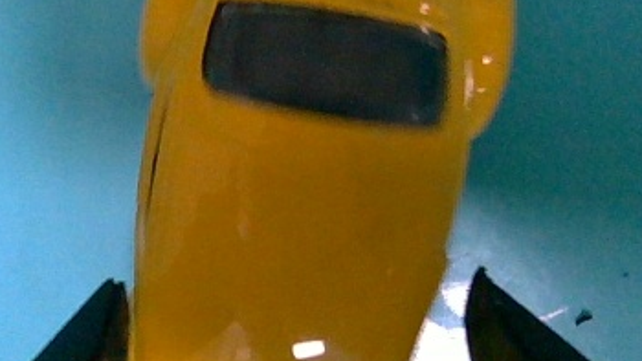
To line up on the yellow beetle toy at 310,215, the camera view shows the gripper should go up.
